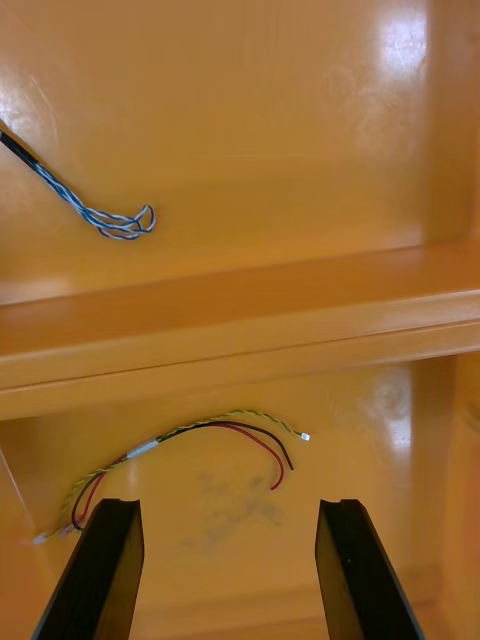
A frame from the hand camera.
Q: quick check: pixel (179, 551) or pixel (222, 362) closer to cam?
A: pixel (222, 362)
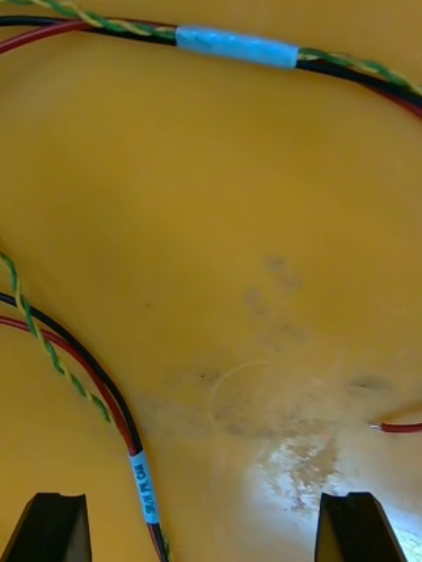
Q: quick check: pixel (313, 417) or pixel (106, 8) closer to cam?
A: pixel (106, 8)
